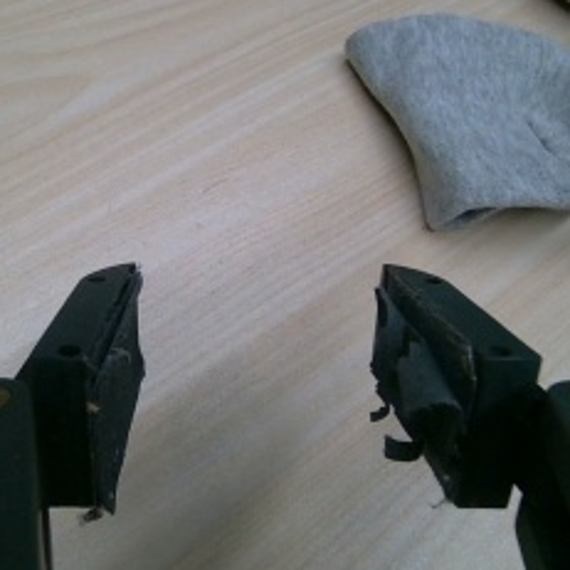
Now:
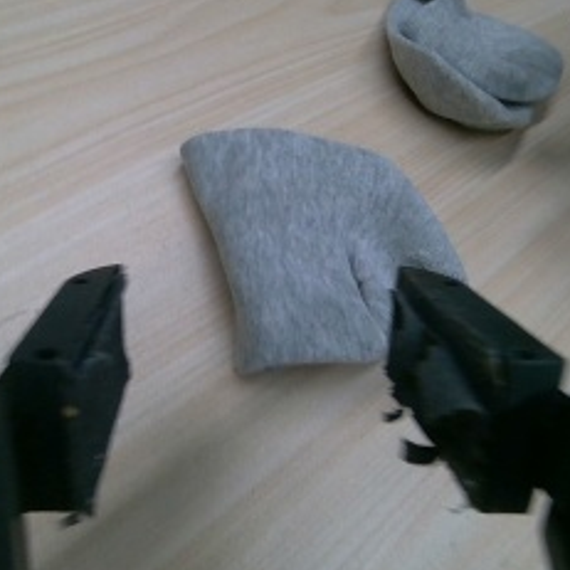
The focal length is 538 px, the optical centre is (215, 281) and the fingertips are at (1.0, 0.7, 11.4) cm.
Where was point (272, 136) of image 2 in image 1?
[438, 20]
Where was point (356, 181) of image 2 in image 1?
[523, 59]
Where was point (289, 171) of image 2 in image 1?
[459, 49]
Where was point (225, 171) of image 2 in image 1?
[396, 54]
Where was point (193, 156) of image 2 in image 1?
[361, 46]
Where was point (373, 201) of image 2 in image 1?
[541, 77]
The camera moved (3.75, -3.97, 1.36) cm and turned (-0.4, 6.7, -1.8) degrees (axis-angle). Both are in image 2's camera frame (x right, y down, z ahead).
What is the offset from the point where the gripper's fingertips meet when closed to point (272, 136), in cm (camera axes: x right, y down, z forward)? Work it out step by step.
Match in image 1: (438, 20)
Lens distortion: small
With the camera's turn undone = (438, 20) rotated by (0.4, -6.7, 1.8) degrees = (376, 32)
Parallax in x = 376 - 272 = 104 px
Pixels from centre = 376 - 215 = 161 px
Depth = (focal length × move right - pixels from centre × move ahead) / parallax = (538 × 3.75 - 161 × 1.36) / 104 = (2017.5 - 218.96) / 104 = 1798.54 / 104 = 17.3 cm
Right of the camera = (x - centre x) × depth / focal length = (272 - 215) × 17.3 / 538 = 1.8 cm
Down from the camera = (y - centre y) × depth / focal length = (136 - 281) × 17.3 / 538 = -4.7 cm
Offset = (right, down, depth) - fingertips = (1.8, -4.7, 17.3) - (1.0, 0.7, 11.4) = (0.8, -5.4, 5.9) cm
Between the fingers? no
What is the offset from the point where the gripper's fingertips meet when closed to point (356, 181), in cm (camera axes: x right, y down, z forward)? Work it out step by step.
Match in image 1: (523, 59)
Lens distortion: small
With the camera's turn undone = (523, 59) rotated by (0.4, -6.7, 1.8) degrees = (451, 76)
Parallax in y = 76 - 181 = -105 px
Pixels from centre = 76 - 281 = -205 px
Depth = (focal length × move down - pixels from centre × move ahead) / parallax = (538 × (-3.97) - (-205) × 1.36) / (-105) = (-2135.86 - (-278.8)) / (-105) = -1857.06 / (-105) = 17.7 cm
Right of the camera = (x - centre x) × depth / focal length = (356 - 215) × 17.7 / 538 = 4.6 cm
Down from the camera = (y - centre y) × depth / focal length = (181 - 281) × 17.7 / 538 = -3.3 cm
Offset = (right, down, depth) - fingertips = (4.6, -3.3, 17.7) - (1.0, 0.7, 11.4) = (3.6, -4.0, 6.3) cm
Between the fingers? no
